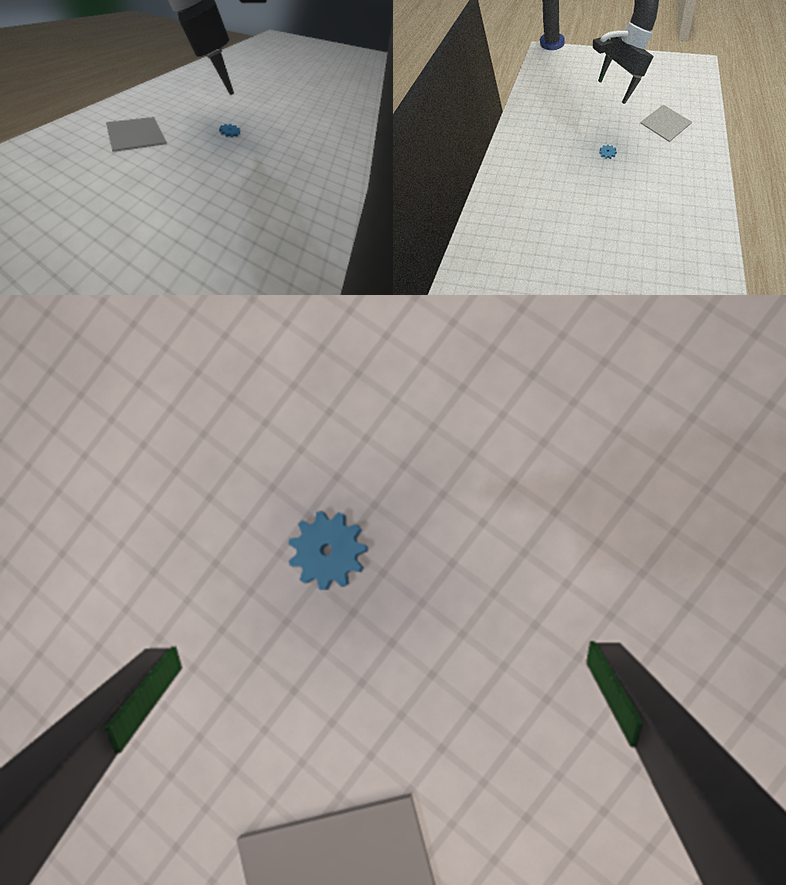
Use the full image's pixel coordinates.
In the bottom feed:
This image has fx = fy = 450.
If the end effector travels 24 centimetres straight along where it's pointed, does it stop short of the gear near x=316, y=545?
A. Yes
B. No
B. No
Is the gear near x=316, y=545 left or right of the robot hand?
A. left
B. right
A. left
